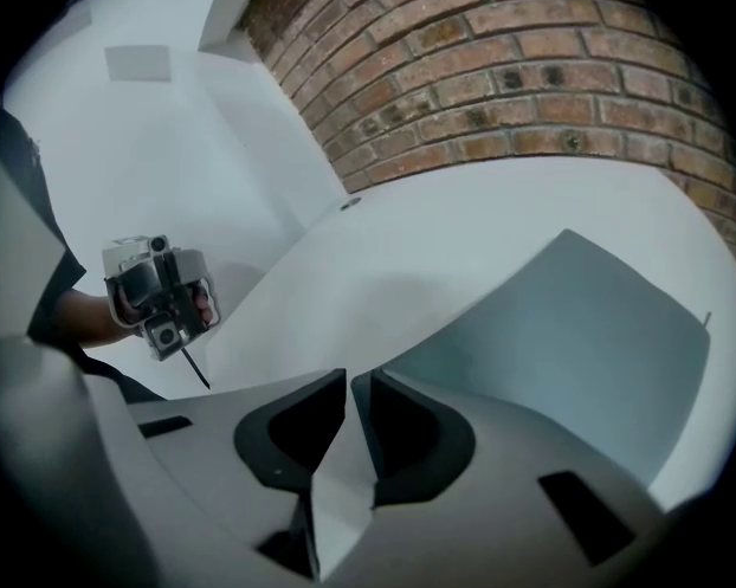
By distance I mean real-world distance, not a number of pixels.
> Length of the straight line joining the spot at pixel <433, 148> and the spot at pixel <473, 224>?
~26.9 centimetres
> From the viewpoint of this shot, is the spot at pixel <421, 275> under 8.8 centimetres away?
No
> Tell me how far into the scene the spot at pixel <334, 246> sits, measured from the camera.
~31.6 centimetres
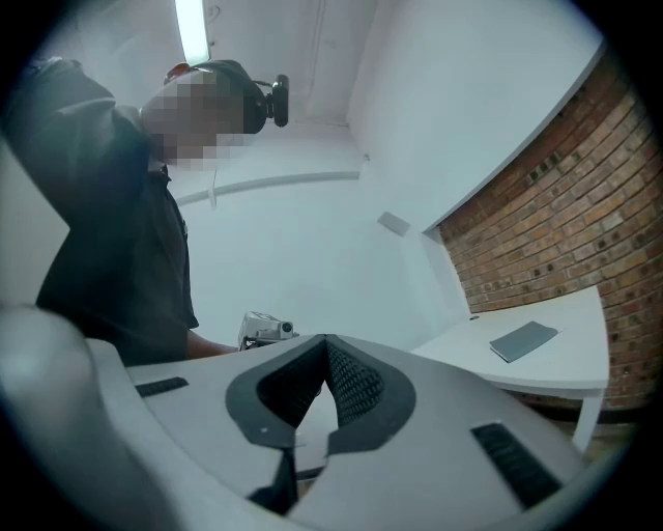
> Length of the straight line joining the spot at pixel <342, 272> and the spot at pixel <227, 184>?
~122.6 centimetres
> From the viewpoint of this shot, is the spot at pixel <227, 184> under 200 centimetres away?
Yes
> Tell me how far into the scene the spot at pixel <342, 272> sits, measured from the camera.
~101.4 centimetres
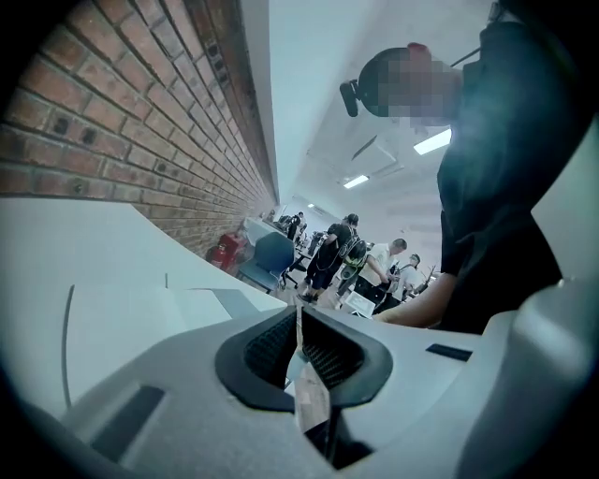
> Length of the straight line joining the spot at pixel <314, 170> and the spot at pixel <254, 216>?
~312.6 centimetres
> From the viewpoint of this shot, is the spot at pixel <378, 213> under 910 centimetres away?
Yes
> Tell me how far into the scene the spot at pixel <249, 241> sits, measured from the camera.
~180.8 centimetres
